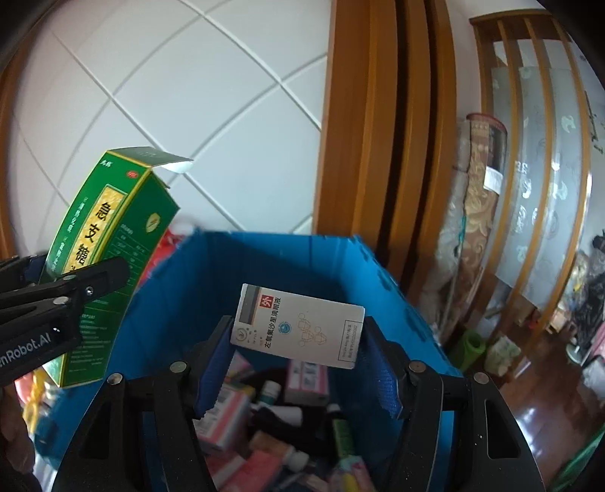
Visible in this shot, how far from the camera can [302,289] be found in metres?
0.597

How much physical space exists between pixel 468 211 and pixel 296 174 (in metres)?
0.712

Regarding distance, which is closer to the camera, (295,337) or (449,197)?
(295,337)

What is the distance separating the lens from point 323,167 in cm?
61.9

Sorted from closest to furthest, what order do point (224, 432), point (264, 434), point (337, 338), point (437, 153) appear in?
point (337, 338) < point (224, 432) < point (264, 434) < point (437, 153)

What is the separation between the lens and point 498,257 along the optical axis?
2.740ft

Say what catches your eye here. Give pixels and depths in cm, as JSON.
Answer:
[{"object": "blue bin", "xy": [211, 273], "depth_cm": 56.2}, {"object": "white eye-drop box", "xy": [298, 326], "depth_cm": 10.4}]

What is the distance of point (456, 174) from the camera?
2.324 ft

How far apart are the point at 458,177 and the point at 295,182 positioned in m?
0.639

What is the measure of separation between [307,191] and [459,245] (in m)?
0.653

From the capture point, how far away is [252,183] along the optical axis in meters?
0.695

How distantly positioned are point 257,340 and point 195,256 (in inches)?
16.66

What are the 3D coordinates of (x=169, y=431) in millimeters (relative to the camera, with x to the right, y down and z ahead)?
(-35, 48, 43)

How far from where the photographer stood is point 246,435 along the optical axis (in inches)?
11.69

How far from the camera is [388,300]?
0.339 m

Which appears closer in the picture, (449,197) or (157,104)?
(157,104)

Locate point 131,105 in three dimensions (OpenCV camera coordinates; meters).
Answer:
(-0.549, -0.497, 0.485)

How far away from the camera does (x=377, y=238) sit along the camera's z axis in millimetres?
720
